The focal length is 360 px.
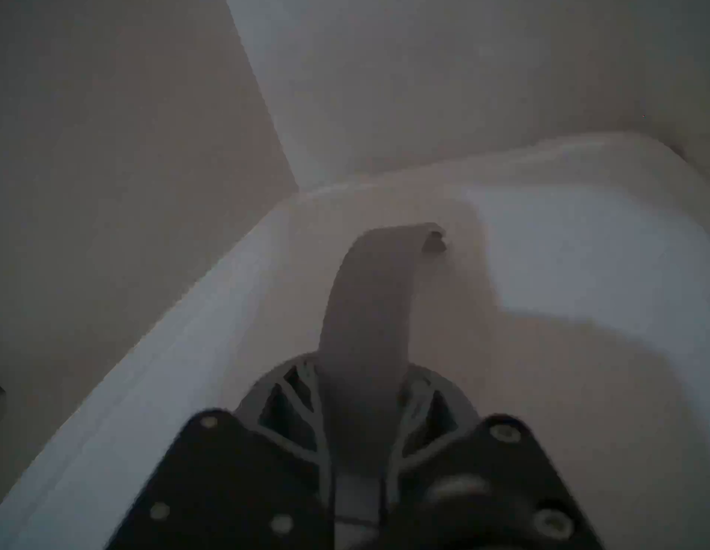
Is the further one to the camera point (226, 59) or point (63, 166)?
point (226, 59)

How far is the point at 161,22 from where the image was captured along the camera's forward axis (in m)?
0.316

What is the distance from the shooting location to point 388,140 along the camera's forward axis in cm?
47.5

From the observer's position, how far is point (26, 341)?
0.618ft

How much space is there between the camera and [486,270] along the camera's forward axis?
0.259m

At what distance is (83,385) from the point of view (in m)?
0.221

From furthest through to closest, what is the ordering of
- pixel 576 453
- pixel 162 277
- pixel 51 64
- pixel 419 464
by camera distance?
pixel 162 277 > pixel 51 64 > pixel 576 453 > pixel 419 464

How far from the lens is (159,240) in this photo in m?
0.300

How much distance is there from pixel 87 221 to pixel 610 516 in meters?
0.335

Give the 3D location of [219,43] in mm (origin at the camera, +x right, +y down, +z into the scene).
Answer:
(-169, -286, 406)

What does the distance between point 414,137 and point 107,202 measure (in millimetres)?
364

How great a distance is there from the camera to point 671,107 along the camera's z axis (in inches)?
14.78

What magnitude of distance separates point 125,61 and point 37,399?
274 millimetres

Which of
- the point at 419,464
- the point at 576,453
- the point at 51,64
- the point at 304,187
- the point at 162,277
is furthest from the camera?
the point at 304,187

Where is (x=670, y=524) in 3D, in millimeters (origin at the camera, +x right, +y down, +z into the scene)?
(113, 92, 101)

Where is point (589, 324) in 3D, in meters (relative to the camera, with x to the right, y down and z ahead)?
(0.129, 0.029, 0.190)

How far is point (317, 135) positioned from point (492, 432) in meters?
0.476

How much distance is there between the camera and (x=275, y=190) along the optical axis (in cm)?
49.4

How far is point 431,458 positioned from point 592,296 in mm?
184

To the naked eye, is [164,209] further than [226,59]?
No

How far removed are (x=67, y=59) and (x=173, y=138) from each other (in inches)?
4.60

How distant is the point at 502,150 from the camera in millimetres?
453
